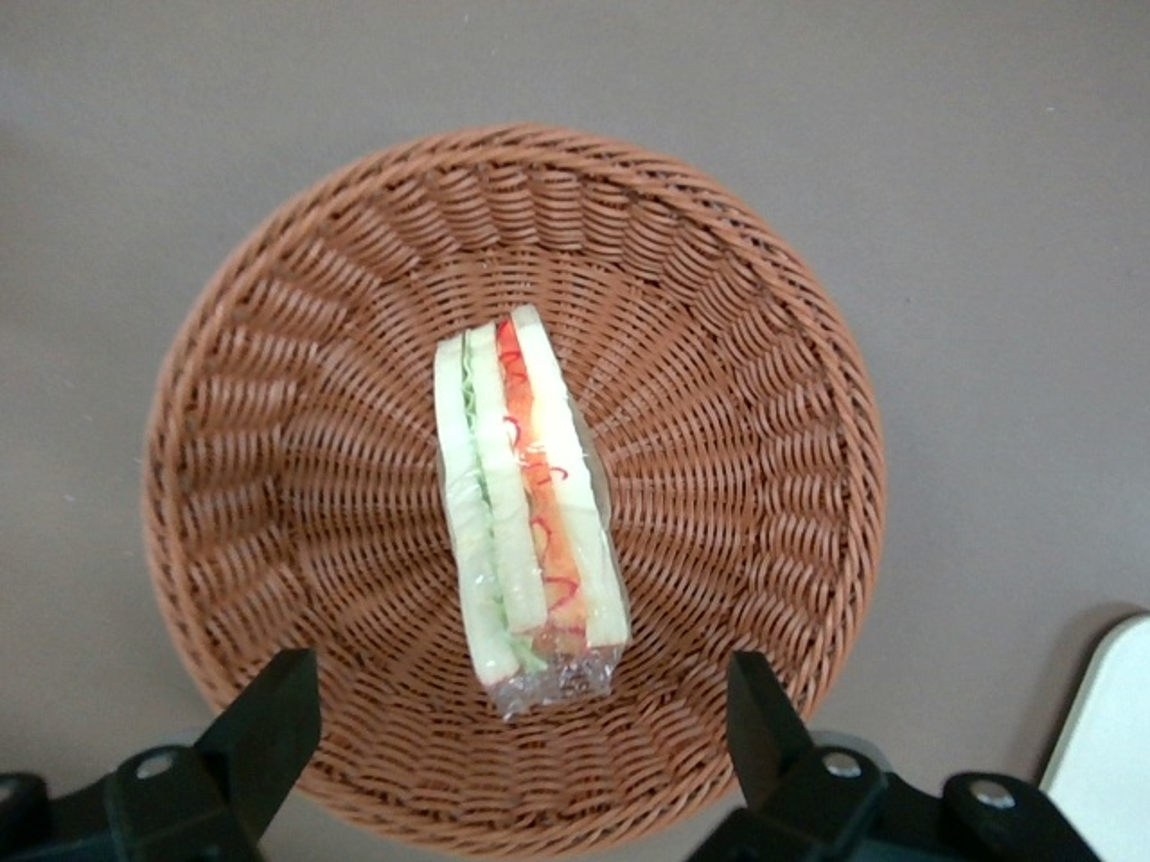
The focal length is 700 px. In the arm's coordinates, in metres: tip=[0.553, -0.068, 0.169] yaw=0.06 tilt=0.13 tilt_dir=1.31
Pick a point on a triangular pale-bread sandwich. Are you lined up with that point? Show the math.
Triangular pale-bread sandwich: pixel (529, 512)
Spot straight below the gripper: (531, 616)
Error right in the picture ≈ -0.001 m
Error up in the picture ≈ 0.027 m
Picture right, in the arm's axes = (cos(yaw), sin(yaw)) = (cos(0.06), sin(0.06)) = (0.998, 0.060)
Picture up, in the arm's axes = (-sin(yaw), cos(yaw)) = (-0.060, 0.998)
Move = error right × picture right + error up × picture up = -0.001 × (0.998, 0.060) + 0.027 × (-0.060, 0.998) = (-0.003, 0.027) m
Goal = tip + move = (0.553, -0.068) + (-0.003, 0.027) = (0.550, -0.041) m
Length of the move = √((-0.003)² + 0.027²) = 0.027 m
Lined up (within 0.02 m)? 0.027 ≥ 0.02, so no
